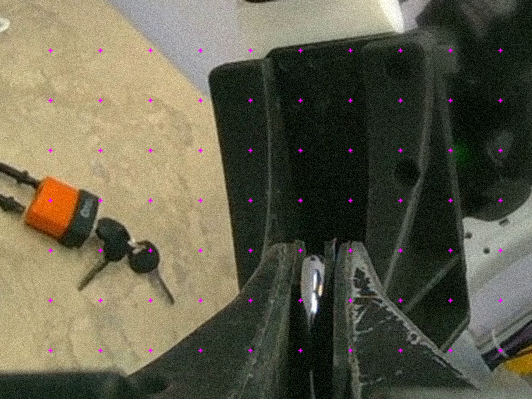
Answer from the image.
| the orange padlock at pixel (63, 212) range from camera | 0.478 m |
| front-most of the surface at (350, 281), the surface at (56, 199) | the surface at (350, 281) |
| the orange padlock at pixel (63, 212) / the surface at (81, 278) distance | 0.047 m |
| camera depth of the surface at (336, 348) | 0.091 m |
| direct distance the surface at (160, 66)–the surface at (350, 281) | 0.679 m |
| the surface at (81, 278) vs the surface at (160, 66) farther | the surface at (160, 66) |
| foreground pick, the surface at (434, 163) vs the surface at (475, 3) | the surface at (434, 163) |
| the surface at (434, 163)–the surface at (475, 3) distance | 0.098 m |
